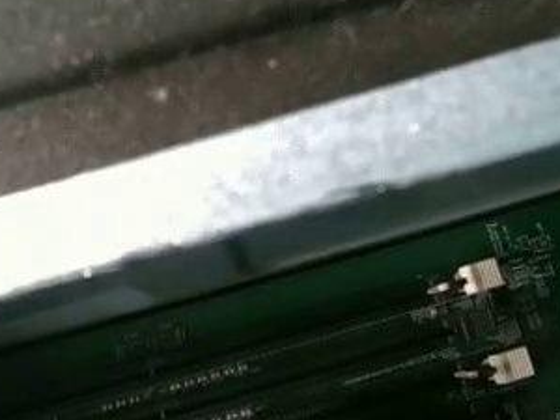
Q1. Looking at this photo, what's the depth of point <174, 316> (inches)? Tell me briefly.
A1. The camera sees point <174, 316> at a depth of 7.3 in.

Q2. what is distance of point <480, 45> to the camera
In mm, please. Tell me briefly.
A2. The range from the camera to point <480, 45> is 40 mm.

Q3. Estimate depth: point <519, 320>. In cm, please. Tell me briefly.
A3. In this image, the depth of point <519, 320> is roughly 18.5 cm.

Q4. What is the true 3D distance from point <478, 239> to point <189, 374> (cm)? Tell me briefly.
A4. distance from point <478, 239> to point <189, 374> is roughly 7.9 cm

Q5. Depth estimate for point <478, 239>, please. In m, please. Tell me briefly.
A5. The distance from the camera to point <478, 239> is 0.188 m.

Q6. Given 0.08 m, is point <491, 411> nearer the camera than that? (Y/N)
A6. N.

